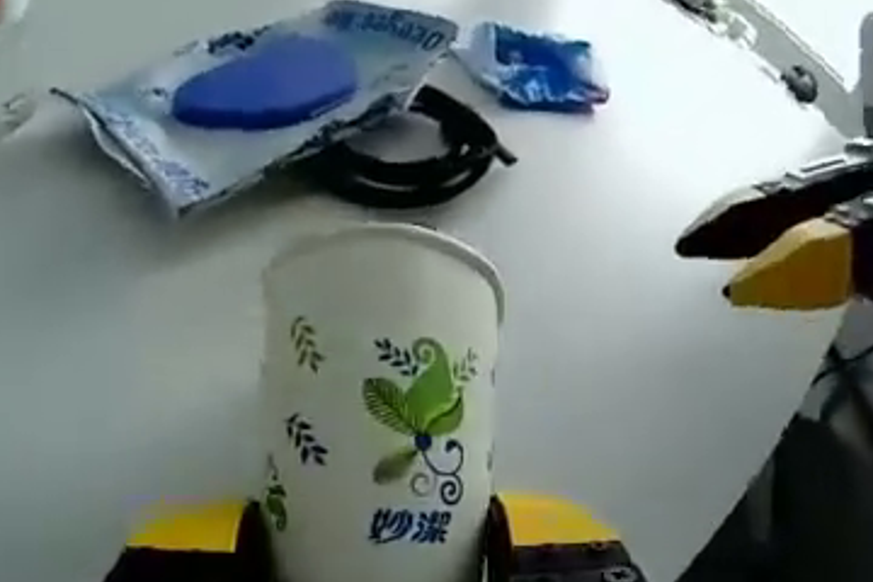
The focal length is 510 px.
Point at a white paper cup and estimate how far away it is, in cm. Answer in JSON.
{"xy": [384, 311], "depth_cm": 10.2}
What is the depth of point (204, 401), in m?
0.15
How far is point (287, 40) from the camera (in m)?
0.28
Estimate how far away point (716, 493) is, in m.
0.18
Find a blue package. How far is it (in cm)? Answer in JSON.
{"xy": [544, 73], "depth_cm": 36.7}
